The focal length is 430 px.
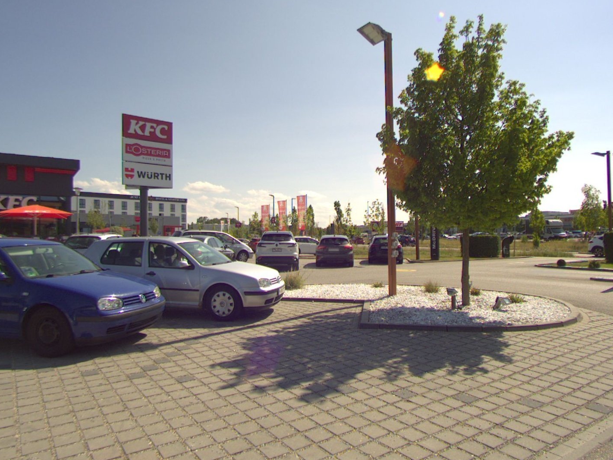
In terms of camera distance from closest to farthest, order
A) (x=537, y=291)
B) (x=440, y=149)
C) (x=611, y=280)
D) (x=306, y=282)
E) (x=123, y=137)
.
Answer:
(x=440, y=149), (x=537, y=291), (x=306, y=282), (x=611, y=280), (x=123, y=137)

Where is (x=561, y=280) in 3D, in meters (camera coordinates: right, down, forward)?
(7.74, 1.48, 13.20)

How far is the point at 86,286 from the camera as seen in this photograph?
17.6 feet

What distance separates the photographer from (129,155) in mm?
64680

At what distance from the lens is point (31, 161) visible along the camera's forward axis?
28.9 meters

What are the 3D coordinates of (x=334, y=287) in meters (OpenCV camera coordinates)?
(0.72, 1.44, 11.14)

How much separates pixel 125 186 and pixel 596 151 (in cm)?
6468

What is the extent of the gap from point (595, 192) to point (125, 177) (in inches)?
2448

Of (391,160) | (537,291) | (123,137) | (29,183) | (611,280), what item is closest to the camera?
(391,160)

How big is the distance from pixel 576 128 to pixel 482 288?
473cm

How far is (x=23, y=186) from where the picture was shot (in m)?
29.8

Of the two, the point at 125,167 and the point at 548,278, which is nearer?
the point at 548,278

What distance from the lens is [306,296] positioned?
9.59 meters

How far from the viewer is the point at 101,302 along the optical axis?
530cm

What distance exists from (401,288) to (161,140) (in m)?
64.6

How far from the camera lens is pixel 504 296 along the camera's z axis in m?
9.09

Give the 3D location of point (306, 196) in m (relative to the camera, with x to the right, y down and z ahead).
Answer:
(-0.08, -3.80, 51.17)

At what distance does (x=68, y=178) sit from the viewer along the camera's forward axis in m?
31.5

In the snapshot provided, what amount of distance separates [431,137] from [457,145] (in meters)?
0.55

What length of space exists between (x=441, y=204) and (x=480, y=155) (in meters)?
1.05

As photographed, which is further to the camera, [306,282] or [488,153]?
[306,282]

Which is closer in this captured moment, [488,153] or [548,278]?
[488,153]

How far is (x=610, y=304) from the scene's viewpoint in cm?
877
